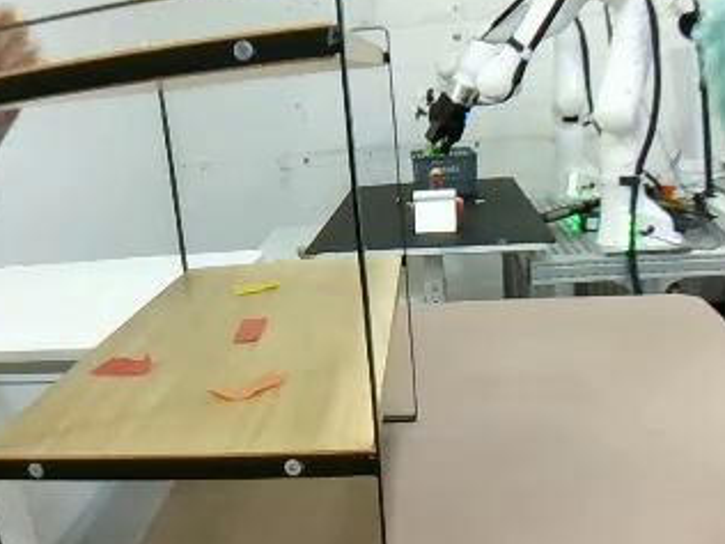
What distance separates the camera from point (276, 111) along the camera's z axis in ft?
11.201

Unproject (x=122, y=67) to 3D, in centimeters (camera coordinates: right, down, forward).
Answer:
(-9.2, -8.2, 31.3)

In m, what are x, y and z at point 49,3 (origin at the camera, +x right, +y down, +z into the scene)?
(-0.951, -0.860, 2.390)

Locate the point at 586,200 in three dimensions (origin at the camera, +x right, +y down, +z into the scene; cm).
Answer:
(65.3, -21.2, 237.0)

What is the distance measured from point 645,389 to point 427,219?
3.990 ft

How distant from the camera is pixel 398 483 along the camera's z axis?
65.7cm

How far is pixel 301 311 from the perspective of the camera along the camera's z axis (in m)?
0.579

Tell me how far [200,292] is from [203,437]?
29.2 centimetres

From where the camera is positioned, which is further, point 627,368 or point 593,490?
point 627,368

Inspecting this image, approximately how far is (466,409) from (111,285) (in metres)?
0.852

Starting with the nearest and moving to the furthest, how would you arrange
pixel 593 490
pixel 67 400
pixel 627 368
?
1. pixel 67 400
2. pixel 593 490
3. pixel 627 368

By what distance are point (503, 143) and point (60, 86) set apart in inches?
123.14

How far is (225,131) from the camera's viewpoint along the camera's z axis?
135.34 inches

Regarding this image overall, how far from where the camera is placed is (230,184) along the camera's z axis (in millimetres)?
3501

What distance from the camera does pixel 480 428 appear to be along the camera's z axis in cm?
75.2

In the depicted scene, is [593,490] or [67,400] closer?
[67,400]

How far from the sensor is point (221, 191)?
3.512 m

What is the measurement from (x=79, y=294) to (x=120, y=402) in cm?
101.8

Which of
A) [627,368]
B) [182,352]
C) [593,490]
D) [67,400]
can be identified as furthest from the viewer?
[627,368]

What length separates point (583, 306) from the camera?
1086mm

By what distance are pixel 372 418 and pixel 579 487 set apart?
30.8cm

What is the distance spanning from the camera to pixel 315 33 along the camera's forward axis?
0.309m
